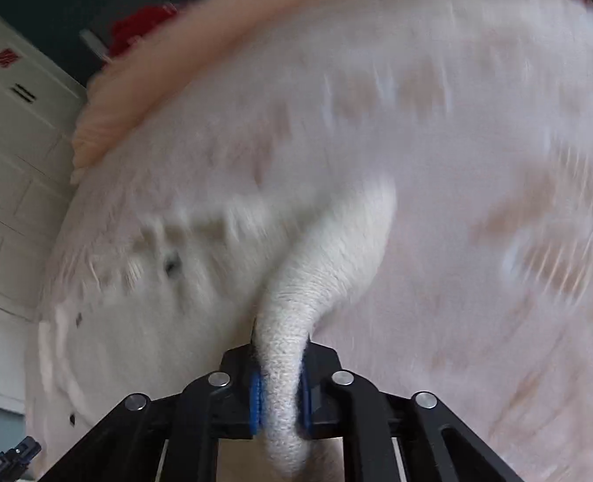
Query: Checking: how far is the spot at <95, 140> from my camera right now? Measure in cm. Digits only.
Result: 66.7
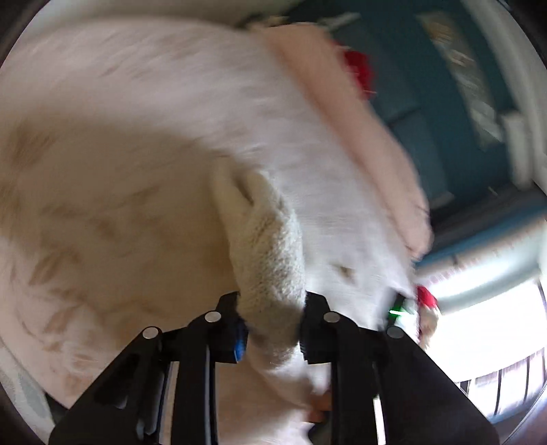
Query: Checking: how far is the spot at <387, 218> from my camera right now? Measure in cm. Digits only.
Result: 106.2
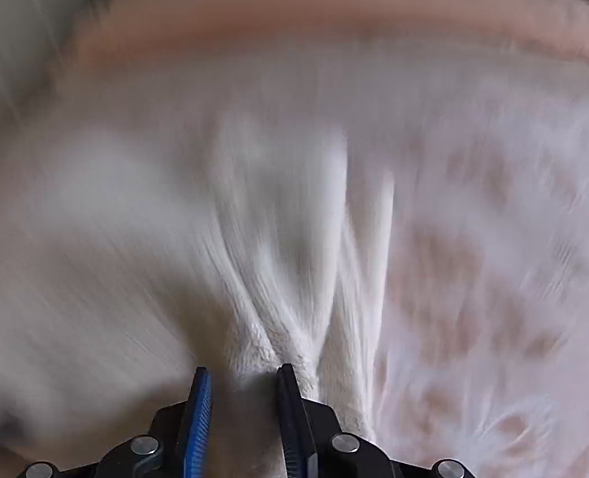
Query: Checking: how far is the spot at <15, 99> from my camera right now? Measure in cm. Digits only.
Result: 106.4
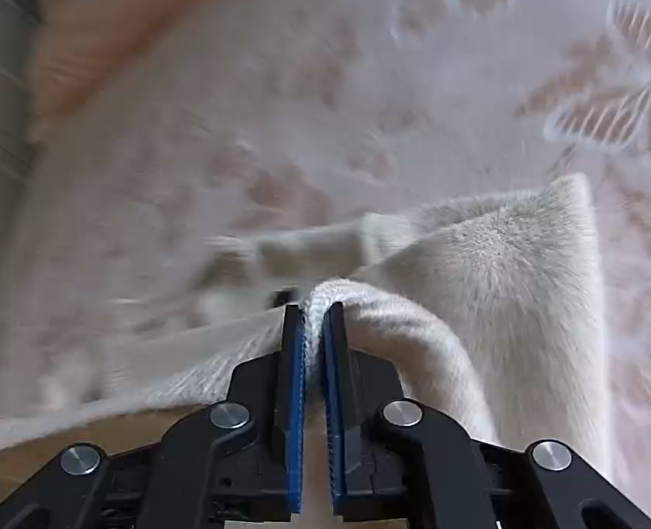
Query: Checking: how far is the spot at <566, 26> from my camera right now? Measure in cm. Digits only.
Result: 26.3
